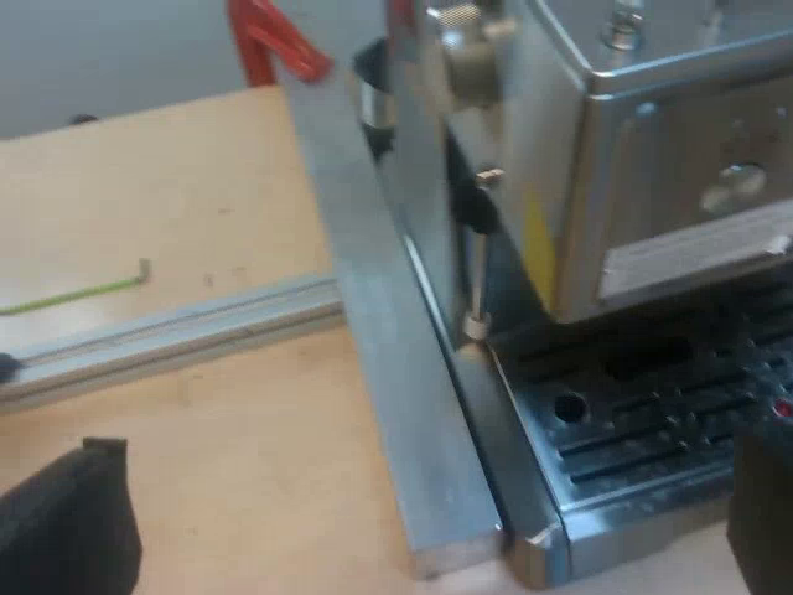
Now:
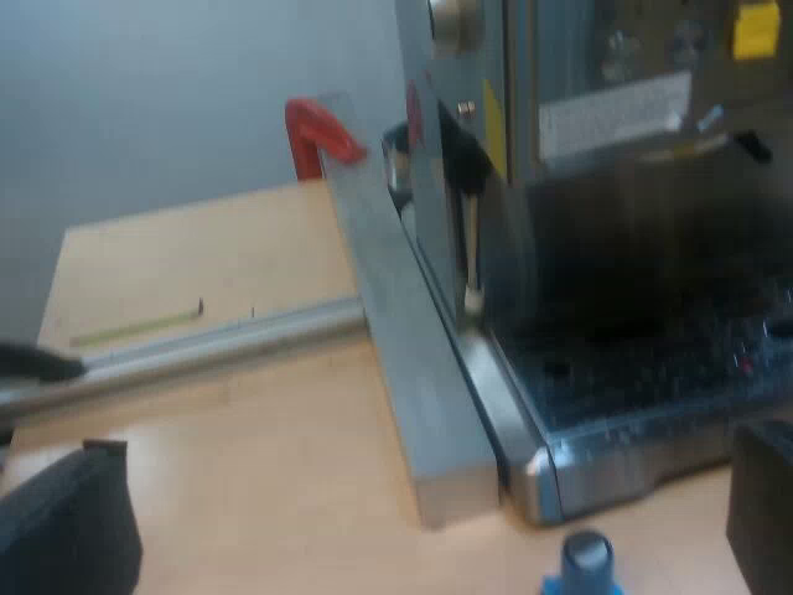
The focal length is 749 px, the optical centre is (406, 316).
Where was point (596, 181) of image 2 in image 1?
hidden
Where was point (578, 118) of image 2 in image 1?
[657, 254]
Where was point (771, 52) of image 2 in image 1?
out of view
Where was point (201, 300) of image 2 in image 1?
[144, 263]
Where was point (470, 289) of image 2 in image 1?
[473, 318]
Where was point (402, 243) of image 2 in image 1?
[383, 209]
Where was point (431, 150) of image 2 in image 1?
[429, 150]
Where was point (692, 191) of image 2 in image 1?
hidden
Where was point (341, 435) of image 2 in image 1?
[320, 456]
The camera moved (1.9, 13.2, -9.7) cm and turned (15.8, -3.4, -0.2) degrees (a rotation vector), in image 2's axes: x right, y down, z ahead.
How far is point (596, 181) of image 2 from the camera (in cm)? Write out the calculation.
Match in image 1: hidden, so can't triangulate
Depth ≈ 48.0 cm
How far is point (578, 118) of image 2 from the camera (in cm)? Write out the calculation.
Match in image 1: (657, 254)
Lens distortion: small
With the camera's turn undone = (657, 254) rotated by (-15.8, 3.4, 0.2) degrees = (712, 465)
Parallax in y = 465 - 118 = 347 px
Pixels from centre = 465 - 316 = 149 px
Depth = (focal length · move down - pixels from centre · move ahead) / parallax = (749 · 13.2 - 149 · (-9.7)) / 347 = (9886.8 - (-1445.3)) / 347 = 11332.1 / 347 = 32.7 cm
